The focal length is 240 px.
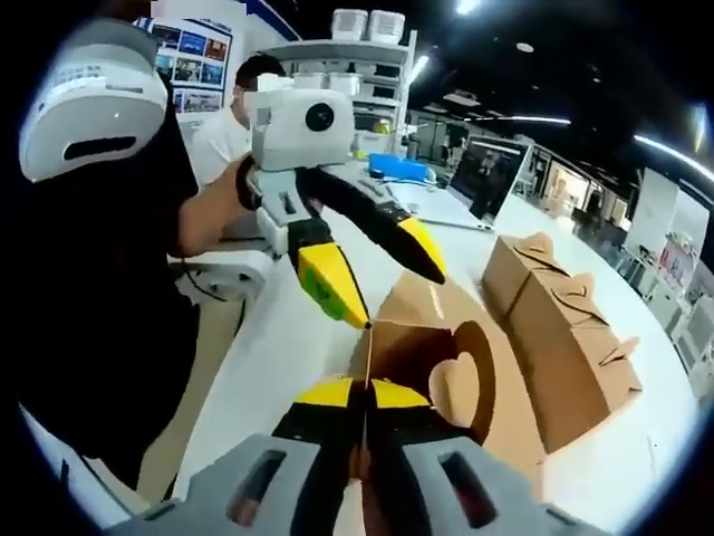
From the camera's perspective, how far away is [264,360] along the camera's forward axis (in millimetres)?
195

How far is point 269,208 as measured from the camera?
0.13 m

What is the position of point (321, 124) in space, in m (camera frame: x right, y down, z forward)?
(-0.029, -0.104, 0.143)

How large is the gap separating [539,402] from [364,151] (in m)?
2.15

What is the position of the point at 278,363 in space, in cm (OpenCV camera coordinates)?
(-7.7, 8.6, 19.5)

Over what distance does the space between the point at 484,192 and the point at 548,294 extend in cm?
47.5

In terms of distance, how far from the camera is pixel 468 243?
463 mm

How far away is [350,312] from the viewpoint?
108 mm

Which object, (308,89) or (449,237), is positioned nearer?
(308,89)

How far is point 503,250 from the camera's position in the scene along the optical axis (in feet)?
0.96

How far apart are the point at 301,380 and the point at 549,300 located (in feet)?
0.84

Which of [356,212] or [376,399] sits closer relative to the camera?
[376,399]

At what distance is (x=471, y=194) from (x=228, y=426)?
2.472 ft

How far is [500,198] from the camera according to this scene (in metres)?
0.51

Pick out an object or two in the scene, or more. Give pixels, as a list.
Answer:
- open box (441, 364)

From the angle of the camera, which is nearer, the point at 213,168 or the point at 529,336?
the point at 529,336

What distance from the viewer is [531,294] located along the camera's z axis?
8.76 inches

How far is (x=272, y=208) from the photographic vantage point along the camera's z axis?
13.3cm
